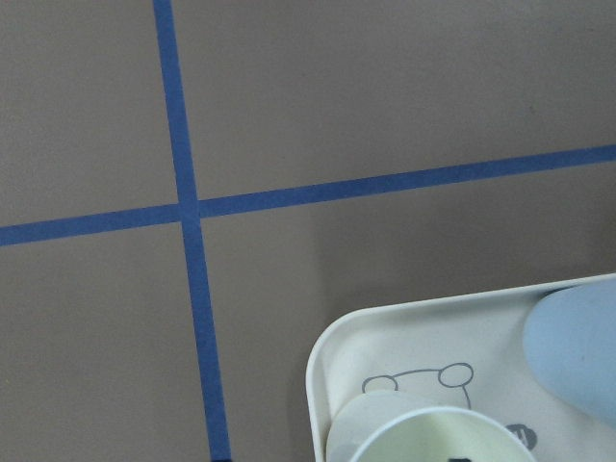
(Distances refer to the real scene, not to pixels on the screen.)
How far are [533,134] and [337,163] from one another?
11.9 centimetres

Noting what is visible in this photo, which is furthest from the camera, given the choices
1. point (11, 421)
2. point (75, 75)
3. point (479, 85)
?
point (479, 85)

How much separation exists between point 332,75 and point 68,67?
0.475 feet

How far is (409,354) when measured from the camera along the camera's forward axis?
0.771ft

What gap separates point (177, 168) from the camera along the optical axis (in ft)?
0.79

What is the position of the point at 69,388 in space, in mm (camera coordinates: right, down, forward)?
(-118, 76, 220)

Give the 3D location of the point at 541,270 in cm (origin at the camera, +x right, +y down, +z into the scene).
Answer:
(13.1, 2.1, 25.2)

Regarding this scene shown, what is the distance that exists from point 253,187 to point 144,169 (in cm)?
5.8

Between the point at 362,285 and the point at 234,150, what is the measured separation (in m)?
0.10

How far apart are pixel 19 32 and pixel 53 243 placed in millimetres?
119

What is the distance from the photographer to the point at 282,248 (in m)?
0.24

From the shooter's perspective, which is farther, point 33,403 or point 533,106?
point 533,106

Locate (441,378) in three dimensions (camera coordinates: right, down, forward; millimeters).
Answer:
(70, 76, 235)

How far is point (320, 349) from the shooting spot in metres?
0.22

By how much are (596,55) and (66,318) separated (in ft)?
1.12

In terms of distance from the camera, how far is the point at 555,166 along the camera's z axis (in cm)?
26.2

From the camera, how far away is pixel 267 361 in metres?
0.23

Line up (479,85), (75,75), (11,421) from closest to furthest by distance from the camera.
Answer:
1. (11,421)
2. (75,75)
3. (479,85)

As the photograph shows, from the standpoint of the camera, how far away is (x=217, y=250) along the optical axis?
23.6 centimetres

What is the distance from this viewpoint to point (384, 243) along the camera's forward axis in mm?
246

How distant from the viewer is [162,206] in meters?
0.24

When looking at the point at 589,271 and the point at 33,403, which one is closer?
the point at 33,403
